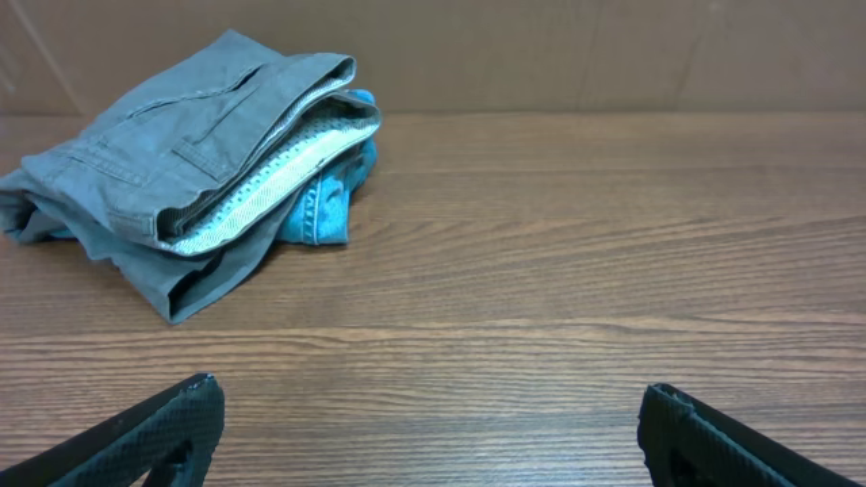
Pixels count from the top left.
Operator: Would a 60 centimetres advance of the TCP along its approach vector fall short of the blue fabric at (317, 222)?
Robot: No
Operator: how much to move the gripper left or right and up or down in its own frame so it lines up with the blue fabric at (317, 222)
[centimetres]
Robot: left by 9.7 and down by 7.0
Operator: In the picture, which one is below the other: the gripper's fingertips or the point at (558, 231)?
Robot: The gripper's fingertips
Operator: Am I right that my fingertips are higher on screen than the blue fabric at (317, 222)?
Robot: No
